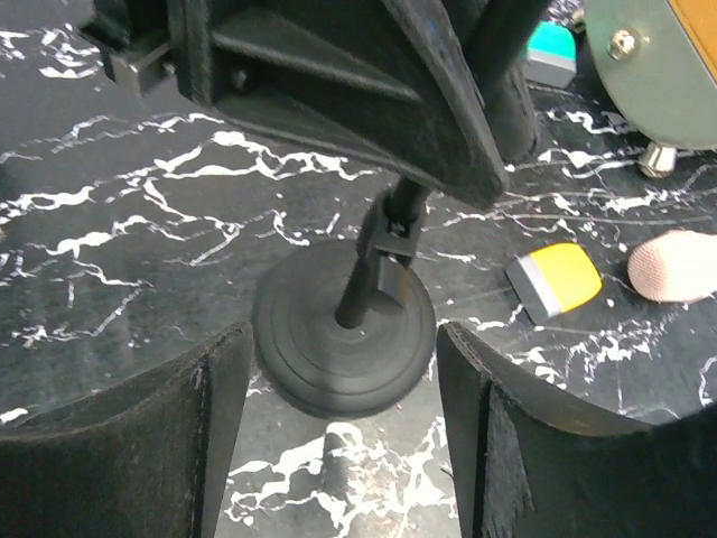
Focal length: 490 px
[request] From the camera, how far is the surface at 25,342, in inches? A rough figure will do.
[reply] 11 inches
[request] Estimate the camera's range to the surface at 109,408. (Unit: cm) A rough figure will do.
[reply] 8 centimetres
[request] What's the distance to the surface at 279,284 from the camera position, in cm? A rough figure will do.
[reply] 31 centimetres
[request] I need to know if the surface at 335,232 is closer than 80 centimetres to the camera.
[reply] Yes
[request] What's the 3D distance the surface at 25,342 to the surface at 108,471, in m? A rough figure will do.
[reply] 0.26 metres
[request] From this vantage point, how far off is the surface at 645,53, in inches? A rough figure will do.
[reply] 14 inches
